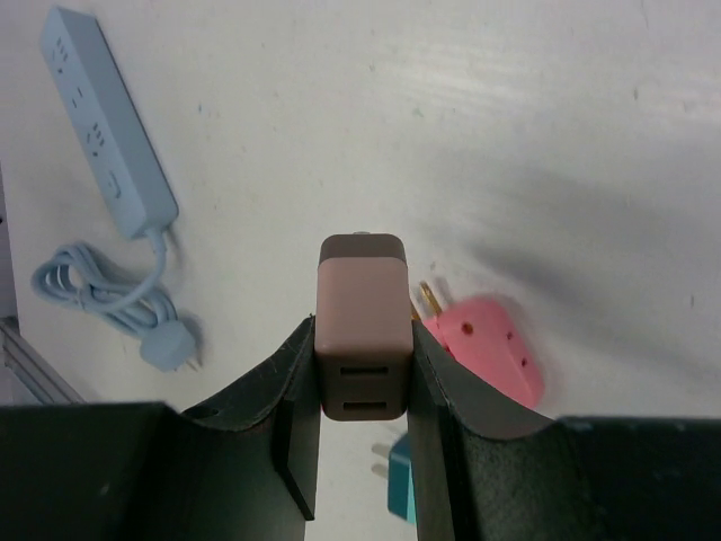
(1) Tell me how wide the brown adapter at (364, 331) is. A rough figure will do.
Solution: 1 inch.
(2) What's the biggest dimension of the brown adapter at (364, 331)? A rough figure will do.
Solution: 2 inches.
(3) Measure the straight-line distance from the brown adapter at (364, 331) to the pink plug at (477, 331). A rough figure will do.
Solution: 3 inches.
(4) Need to know the nearer one: the pink plug at (477, 331) or the brown adapter at (364, 331).
Solution: The brown adapter.
